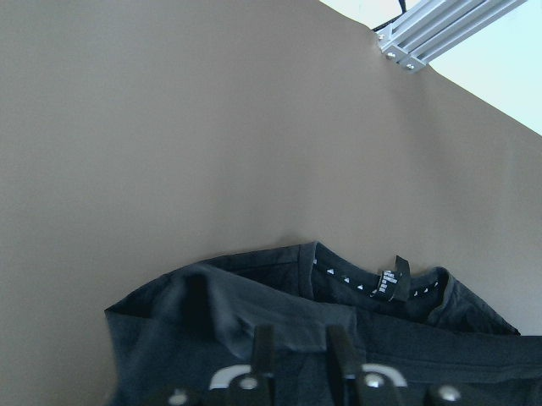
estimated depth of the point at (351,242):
39.6 cm.
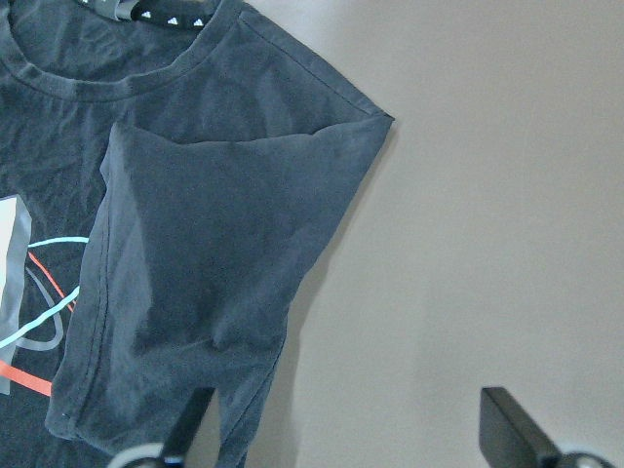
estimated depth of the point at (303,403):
26.8 cm.
